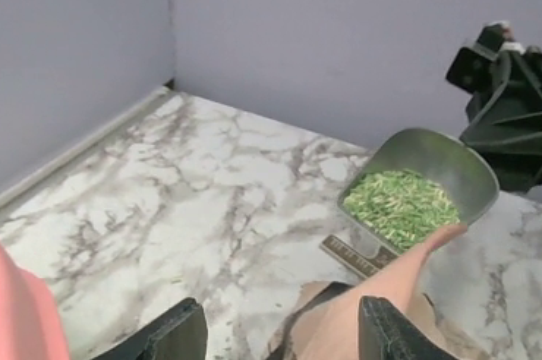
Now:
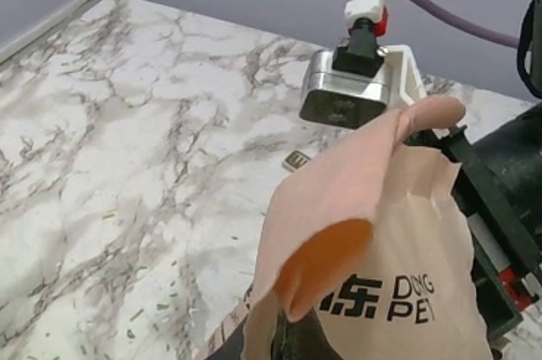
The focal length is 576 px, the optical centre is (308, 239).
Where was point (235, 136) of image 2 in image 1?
[280, 220]
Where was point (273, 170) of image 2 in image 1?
[311, 251]
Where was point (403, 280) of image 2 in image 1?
hidden
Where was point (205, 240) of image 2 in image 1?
[254, 306]
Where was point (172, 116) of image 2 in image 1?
[228, 200]
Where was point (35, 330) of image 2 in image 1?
out of view
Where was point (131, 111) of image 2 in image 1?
[195, 195]
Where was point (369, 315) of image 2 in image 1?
moved
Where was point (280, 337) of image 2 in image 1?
on the gripper
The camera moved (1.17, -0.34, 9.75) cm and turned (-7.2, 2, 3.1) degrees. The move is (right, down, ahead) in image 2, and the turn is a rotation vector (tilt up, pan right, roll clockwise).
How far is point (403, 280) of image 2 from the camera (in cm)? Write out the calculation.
Same point in image 1: hidden, so can't triangulate
Depth ≈ 16.3 cm
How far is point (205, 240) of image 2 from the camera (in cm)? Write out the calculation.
Same point in image 1: (254, 306)
Lens distortion: small
Corrected for the turn = (254, 306) rotated by (7.2, -2, -3.1) degrees = (236, 237)
Shift in x = 236 - 205 = 31 px
Pixels from centre = 236 - 308 = -72 px
Depth = (focal length · move right - pixels from centre · move ahead) / shift = (576 · 1.17 - (-72) · 9.75) / 31 = (673.92 - (-702)) / 31 = 1375.92 / 31 = 44.4 cm
